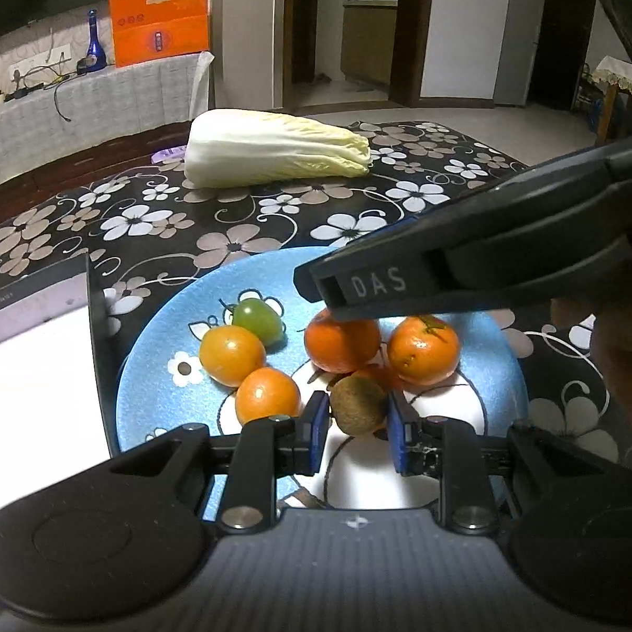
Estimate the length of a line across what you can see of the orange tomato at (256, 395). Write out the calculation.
Real size ≈ 3.1 cm
Opposite edges: (234, 399), (299, 388)
Apparent size = √((299 − 234)² + (399 − 388)²) = 66 px
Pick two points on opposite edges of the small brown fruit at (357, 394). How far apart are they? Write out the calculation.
Real size ≈ 2.5 cm
Opposite edges: (353, 373), (366, 434)
Apparent size = √((366 − 353)² + (434 − 373)²) = 62 px
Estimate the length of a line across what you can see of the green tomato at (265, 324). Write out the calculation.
Real size ≈ 3.2 cm
Opposite edges: (236, 304), (282, 336)
Apparent size = √((282 − 236)² + (336 − 304)²) = 56 px
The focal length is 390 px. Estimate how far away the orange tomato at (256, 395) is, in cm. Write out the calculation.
Depth = focal length × real size ÷ apparent size = 390 × 3.1 ÷ 66 = 18.3 cm
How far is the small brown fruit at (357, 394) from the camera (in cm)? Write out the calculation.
Depth = focal length × real size ÷ apparent size = 390 × 2.5 ÷ 62 = 15.7 cm
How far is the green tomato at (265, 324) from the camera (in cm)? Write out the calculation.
Depth = focal length × real size ÷ apparent size = 390 × 3.2 ÷ 56 = 22.3 cm
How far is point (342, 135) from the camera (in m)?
0.392
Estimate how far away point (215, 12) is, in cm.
142.5
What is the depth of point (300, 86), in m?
2.726
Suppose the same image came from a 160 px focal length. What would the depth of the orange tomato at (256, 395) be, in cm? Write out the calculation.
Depth = focal length × real size ÷ apparent size = 160 × 3.1 ÷ 66 = 7.5 cm
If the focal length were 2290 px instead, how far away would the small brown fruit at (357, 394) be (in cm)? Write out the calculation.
Depth = focal length × real size ÷ apparent size = 2290 × 2.5 ÷ 62 = 92.3 cm
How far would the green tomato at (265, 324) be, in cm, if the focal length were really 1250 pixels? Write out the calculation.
Depth = focal length × real size ÷ apparent size = 1250 × 3.2 ÷ 56 = 71.4 cm
